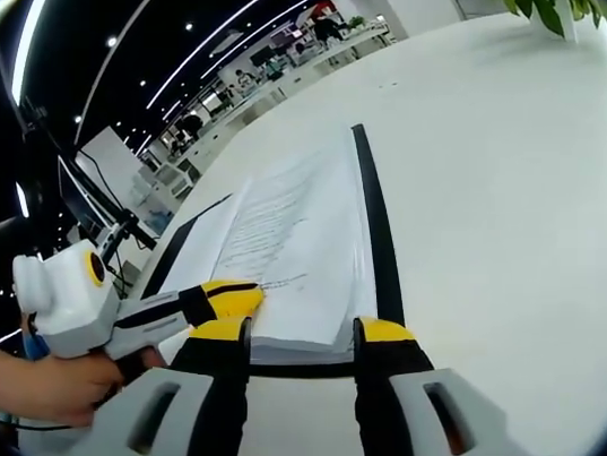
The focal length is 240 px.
[request] Could you check if the surface at <430, 233> is closer to the camera than 30 cm?
[reply] yes
[request] which one is more distant the surface at <152, 274> or the surface at <386, 234>
[reply] the surface at <152, 274>
[request] Is the surface at <370, 91> nearer to the point the photo was taken from than the surface at <161, 196>?
[reply] yes
[request] What's the range from the camera to the surface at <122, 151>?
[reply] approx. 346.7 cm
[request] What is the depth value of the surface at <288, 125>?
[reply] approx. 57.5 cm
[request] Distance of the surface at <386, 234> relative to the surface at <161, 196>?
[reply] approx. 365.5 cm
[request] Can you estimate how far the surface at <152, 274> is from the surface at <288, 125>?
[reply] approx. 49.6 cm
[request] The surface at <122, 151> is how far from the surface at <430, 233>?
[reply] approx. 509.6 cm
